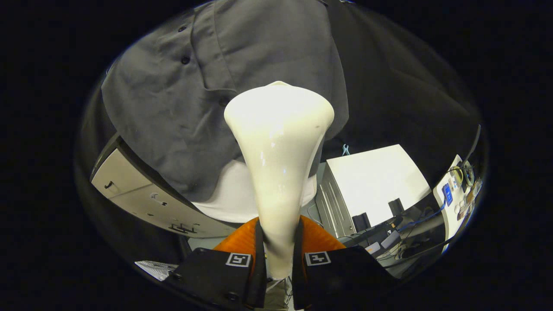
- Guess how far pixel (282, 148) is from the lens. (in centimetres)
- It's 11.4 cm away.
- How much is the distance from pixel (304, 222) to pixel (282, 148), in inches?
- Close to 3.1 in.
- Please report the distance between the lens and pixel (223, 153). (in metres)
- Roughly 0.225 m from the viewpoint.
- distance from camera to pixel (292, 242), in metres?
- That's 0.102 m.
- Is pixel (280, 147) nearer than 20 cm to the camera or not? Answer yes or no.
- Yes.
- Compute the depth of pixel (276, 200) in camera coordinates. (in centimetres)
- 11.0 cm or so.
